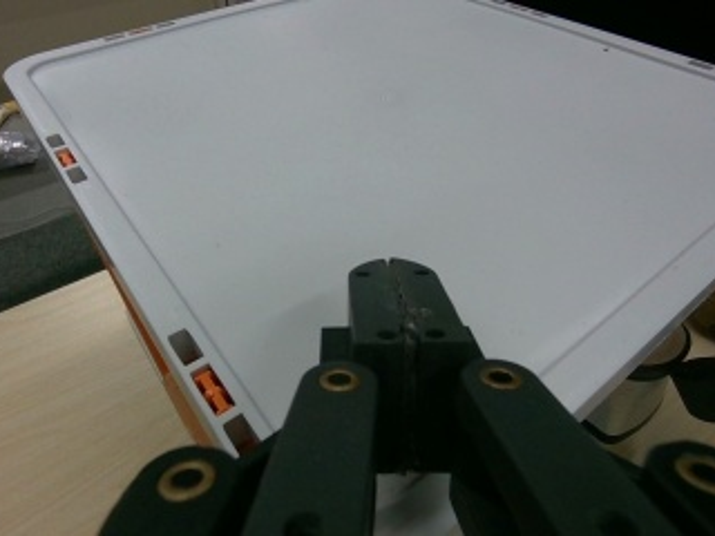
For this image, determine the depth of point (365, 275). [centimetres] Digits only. 9.7
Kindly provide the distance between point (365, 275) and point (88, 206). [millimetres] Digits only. 89
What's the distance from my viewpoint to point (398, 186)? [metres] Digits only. 0.161
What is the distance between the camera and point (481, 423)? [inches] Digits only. 2.5
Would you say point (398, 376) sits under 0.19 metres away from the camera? yes
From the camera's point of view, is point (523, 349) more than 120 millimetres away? no
